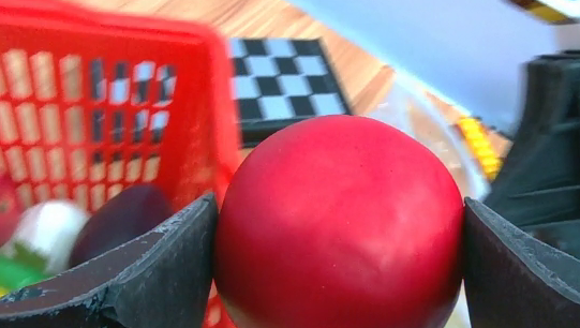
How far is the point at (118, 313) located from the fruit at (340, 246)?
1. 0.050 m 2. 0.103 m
1
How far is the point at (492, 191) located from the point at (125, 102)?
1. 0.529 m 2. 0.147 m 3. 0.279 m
3
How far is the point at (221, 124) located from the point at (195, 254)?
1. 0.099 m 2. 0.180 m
2
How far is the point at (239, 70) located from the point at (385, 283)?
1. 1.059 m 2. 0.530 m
2
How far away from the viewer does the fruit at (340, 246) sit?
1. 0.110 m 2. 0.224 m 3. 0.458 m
1
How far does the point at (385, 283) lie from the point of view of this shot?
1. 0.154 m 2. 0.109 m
2
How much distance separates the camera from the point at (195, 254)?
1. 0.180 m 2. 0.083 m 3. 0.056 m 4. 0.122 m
4
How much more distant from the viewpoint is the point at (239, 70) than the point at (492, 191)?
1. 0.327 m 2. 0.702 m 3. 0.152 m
1
